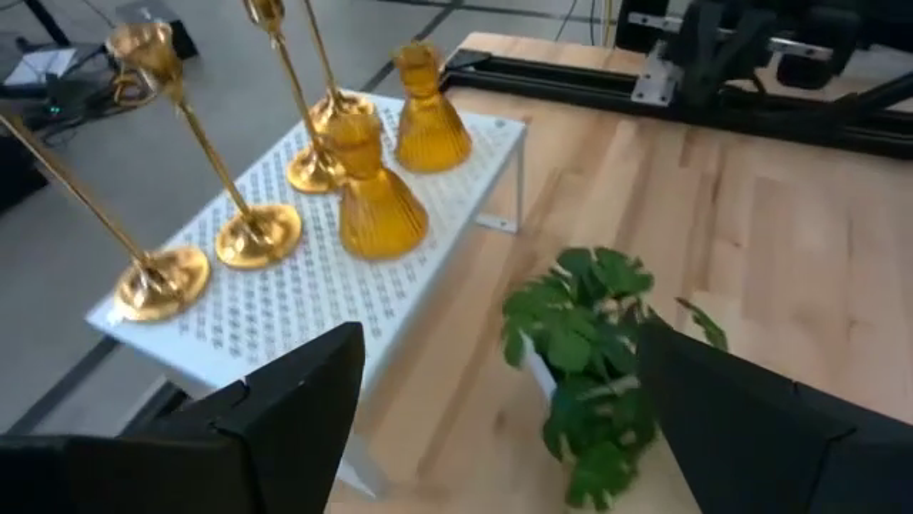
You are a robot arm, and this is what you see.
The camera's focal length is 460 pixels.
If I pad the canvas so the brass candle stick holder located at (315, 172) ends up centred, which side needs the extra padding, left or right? Left
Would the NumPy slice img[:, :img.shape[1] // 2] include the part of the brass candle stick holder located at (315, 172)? Yes
